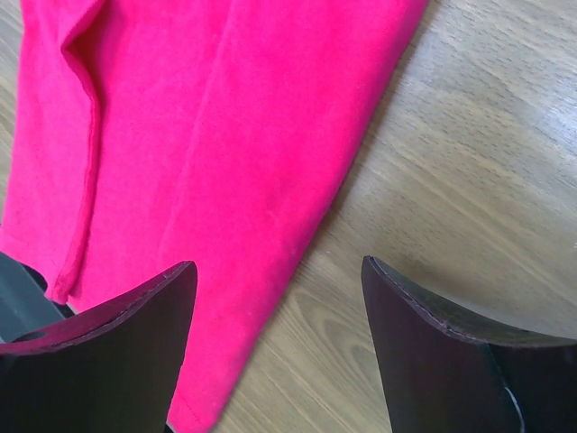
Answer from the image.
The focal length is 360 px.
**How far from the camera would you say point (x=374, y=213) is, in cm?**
16.8 cm

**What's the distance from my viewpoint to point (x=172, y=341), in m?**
0.119 m

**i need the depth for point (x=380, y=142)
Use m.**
0.159 m

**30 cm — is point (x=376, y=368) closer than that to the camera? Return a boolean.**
true

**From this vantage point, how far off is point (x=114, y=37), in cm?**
21.8 cm

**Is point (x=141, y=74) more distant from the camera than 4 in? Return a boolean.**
true

